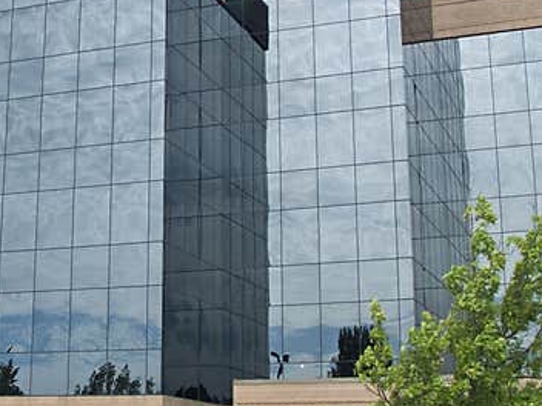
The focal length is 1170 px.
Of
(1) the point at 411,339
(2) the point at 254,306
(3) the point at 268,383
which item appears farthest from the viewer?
(2) the point at 254,306

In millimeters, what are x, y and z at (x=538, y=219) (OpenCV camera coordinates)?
(5990, 351, 27442)

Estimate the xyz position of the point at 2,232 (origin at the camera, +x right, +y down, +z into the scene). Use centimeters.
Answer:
(-966, 110, 4130)

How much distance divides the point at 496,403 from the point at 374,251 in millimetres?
20746

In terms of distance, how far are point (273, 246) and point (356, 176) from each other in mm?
4375

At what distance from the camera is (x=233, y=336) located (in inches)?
1714

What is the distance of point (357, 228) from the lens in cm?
4698

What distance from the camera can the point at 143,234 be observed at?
39.6 m

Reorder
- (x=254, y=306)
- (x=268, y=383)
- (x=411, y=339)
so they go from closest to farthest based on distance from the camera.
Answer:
1. (x=411, y=339)
2. (x=268, y=383)
3. (x=254, y=306)

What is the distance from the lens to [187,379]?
3979cm

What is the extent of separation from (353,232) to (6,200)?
14.0m

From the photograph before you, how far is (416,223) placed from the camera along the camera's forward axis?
4699 cm

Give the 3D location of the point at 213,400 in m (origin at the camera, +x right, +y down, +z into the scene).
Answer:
(-2.07, 7.02, 41.69)

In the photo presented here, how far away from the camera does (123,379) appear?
126 feet

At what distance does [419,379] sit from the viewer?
25831 millimetres

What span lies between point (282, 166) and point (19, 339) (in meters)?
14.0

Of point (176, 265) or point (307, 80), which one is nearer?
point (176, 265)

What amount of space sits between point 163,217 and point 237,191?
6.44m

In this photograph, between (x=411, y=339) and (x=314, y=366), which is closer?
(x=411, y=339)

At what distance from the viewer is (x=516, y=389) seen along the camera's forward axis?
26.7 m

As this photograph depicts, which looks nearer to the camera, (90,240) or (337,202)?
(90,240)

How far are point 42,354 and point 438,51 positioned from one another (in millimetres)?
22827

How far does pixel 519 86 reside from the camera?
173ft
